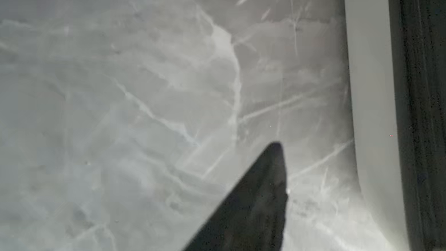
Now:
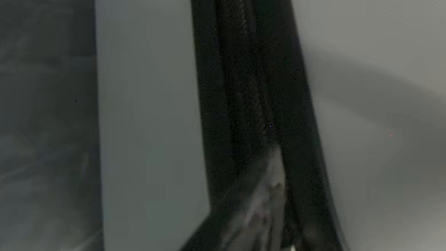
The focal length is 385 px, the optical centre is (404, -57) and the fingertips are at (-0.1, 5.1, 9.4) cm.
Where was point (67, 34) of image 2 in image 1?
[332, 0]
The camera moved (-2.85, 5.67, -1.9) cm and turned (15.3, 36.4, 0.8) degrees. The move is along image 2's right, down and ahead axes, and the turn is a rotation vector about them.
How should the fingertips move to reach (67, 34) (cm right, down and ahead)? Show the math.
Same point in image 1: (332, 0)
Lens distortion: small
Corrected for the turn = (332, 0) rotated by (-15.3, -36.4, -0.8) degrees = (-40, 177)
Disparity in y = 177 - 34 = 143 px
Pixels from centre = 177 - (-57) = 234 px
Depth = (focal length × move down - pixels from centre × move ahead) / disparity = (385 × 5.67 - 234 × (-1.9)) / 143 = (2182.95 - (-444.6)) / 143 = 2627.55 / 143 = 18.4 cm
Right of the camera ≈ -16.2 cm
Down from the camera ≈ 4.0 cm
From the fingertips = (right, down, depth) - fingertips = (-16.2, 4.0, 18.4) - (-0.1, 5.1, 9.4) = (-16.1, -1.1, 9.0) cm
Between the fingers? no
